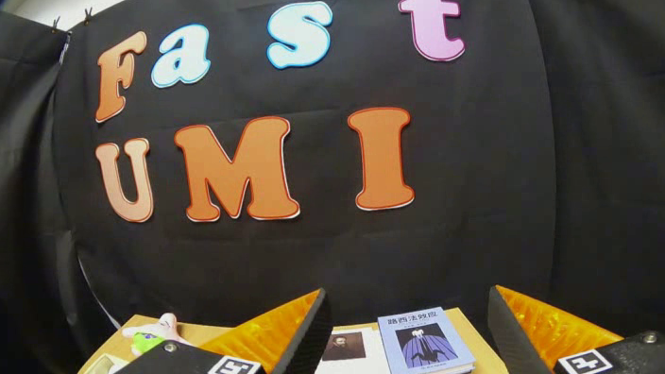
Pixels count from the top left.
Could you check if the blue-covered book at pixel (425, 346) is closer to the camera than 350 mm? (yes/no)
no
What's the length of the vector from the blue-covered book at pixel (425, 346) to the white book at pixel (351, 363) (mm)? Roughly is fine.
180 mm
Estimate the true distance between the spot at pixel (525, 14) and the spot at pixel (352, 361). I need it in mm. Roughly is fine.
1263 mm
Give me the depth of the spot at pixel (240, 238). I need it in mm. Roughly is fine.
848 mm
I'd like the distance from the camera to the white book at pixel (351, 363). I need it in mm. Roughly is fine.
582 mm
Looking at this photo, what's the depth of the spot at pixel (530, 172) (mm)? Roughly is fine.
784 mm
